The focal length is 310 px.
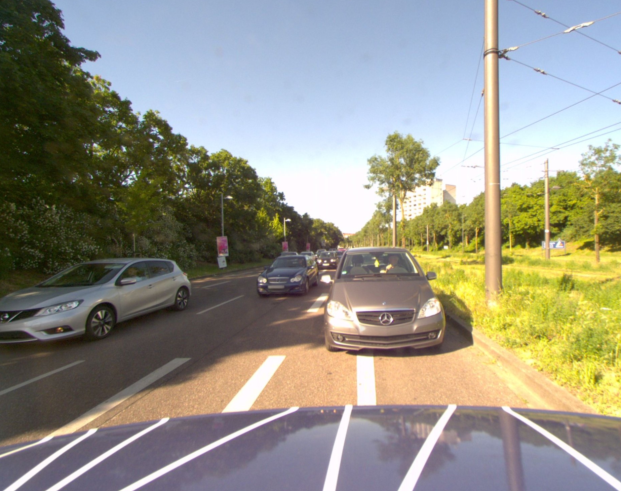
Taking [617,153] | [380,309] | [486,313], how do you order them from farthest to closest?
[617,153] > [486,313] > [380,309]

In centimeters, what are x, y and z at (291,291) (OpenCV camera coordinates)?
(-54, 152, 1018)

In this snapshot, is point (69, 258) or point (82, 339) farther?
point (69, 258)

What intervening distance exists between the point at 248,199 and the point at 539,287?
85.4 feet

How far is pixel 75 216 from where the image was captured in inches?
738

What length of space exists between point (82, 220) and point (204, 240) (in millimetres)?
11363

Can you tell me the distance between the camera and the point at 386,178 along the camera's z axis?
17304 millimetres

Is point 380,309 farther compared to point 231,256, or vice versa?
point 231,256

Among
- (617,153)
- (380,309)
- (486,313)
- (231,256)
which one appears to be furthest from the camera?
(231,256)

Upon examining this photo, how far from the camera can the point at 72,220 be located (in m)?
19.5

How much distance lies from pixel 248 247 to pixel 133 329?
35.7m

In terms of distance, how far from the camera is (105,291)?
6634mm

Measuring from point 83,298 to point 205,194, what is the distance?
1202 inches

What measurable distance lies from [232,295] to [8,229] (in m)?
11.1

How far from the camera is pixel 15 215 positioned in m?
15.8

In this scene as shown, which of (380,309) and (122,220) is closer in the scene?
(380,309)

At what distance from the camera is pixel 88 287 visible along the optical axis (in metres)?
6.90

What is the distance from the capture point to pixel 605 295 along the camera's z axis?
6.58 metres

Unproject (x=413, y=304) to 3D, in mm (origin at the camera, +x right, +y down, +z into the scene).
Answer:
(1495, 848, 4185)

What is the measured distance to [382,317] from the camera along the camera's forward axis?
13.1ft

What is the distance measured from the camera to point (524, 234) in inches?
2089

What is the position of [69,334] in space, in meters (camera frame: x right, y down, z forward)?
(-4.03, 1.53, 5.78)

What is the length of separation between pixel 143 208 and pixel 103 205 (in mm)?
3074
